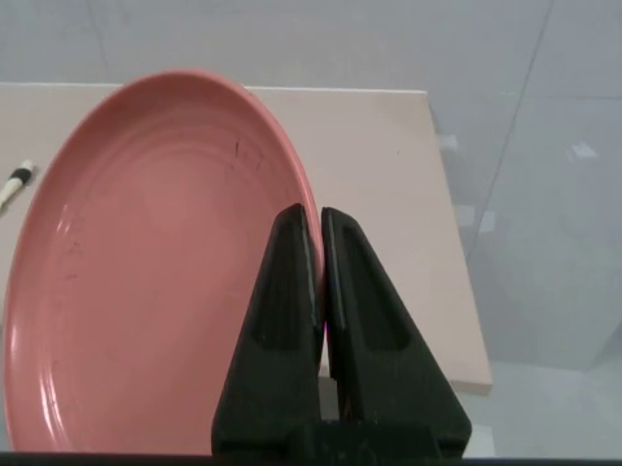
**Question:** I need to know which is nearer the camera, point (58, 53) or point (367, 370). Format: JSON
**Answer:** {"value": "point (367, 370)"}

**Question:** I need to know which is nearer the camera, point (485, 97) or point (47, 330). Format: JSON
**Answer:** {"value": "point (47, 330)"}

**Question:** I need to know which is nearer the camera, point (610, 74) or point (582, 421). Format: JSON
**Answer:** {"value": "point (610, 74)"}

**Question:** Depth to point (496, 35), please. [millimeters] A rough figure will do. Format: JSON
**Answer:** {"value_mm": 698}

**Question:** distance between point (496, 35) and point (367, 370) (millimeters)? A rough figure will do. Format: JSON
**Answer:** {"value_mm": 765}

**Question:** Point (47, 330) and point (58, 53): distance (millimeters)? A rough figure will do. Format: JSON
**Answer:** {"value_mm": 813}

